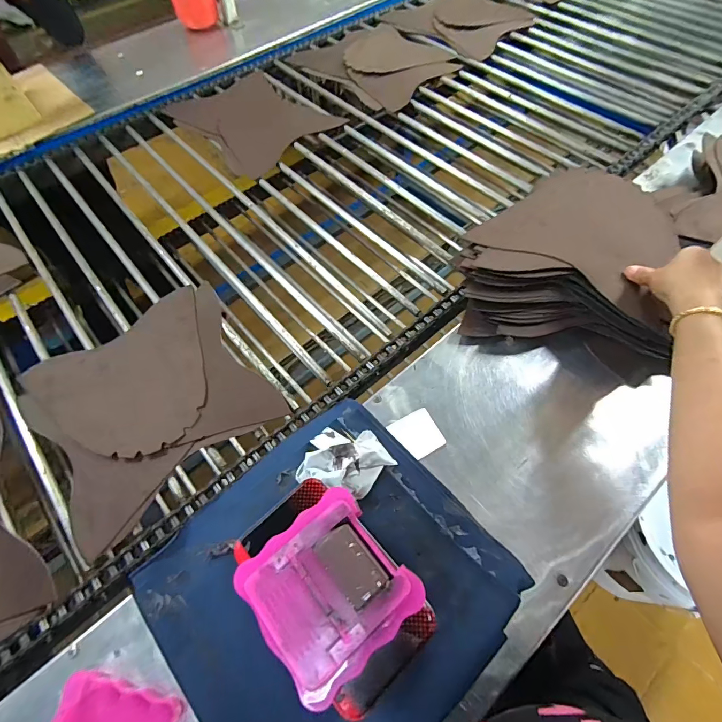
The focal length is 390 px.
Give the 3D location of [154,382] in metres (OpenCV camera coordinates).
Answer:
(-0.275, 0.028, 0.524)

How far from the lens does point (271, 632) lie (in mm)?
276

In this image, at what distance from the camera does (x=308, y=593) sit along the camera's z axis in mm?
286

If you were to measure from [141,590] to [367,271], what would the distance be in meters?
0.494

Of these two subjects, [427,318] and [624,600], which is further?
[624,600]

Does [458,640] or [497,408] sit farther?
[497,408]

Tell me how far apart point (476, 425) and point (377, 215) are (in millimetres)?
415

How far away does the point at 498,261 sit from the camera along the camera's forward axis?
0.526 m

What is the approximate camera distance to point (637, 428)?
48.2 cm

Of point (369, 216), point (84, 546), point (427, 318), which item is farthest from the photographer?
point (369, 216)

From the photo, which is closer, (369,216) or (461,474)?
(461,474)

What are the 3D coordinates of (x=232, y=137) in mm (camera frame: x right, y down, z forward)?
(-266, -463, 815)

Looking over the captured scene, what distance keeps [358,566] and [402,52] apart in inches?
43.34

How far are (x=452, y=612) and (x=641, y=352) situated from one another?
37.5 centimetres

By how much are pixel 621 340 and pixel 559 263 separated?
0.123 m

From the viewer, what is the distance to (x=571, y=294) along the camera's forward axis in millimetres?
502

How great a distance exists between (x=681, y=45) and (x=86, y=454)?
59.09 inches

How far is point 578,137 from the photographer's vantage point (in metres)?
0.782

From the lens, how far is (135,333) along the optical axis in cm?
55.0

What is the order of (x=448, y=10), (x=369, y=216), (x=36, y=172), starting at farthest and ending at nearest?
1. (x=448, y=10)
2. (x=36, y=172)
3. (x=369, y=216)

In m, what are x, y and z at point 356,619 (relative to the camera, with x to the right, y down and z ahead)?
(-0.003, 0.182, 0.277)

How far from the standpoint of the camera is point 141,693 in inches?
13.86

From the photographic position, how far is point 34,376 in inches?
21.70
